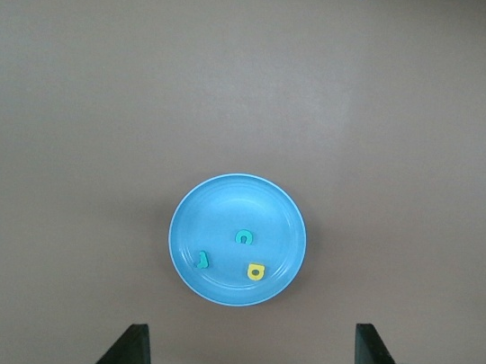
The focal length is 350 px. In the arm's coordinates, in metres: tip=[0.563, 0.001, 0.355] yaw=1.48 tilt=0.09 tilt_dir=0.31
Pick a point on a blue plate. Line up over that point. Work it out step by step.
Blue plate: at (217, 205)
Where the gripper would land: (260, 200)
Error right in the picture ≈ -0.064 m
Error up in the picture ≈ -0.006 m
Picture right, in the arm's axes = (cos(yaw), sin(yaw)) = (cos(1.48), sin(1.48)) = (0.091, 0.996)
Picture up, in the arm's axes = (-sin(yaw), cos(yaw)) = (-0.996, 0.091)
Move = error right × picture right + error up × picture up = -0.064 × (0.091, 0.996) + (-0.006) × (-0.996, 0.091) = (0.000, -0.064) m
Target = tip + move = (0.563, 0.001) + (0.000, -0.064) = (0.563, -0.063) m
Distance to move = √(0.000² + (-0.064)²) = 0.064 m
Lined up before the move (within 0.02 m)? 0.064 ≥ 0.02, so no
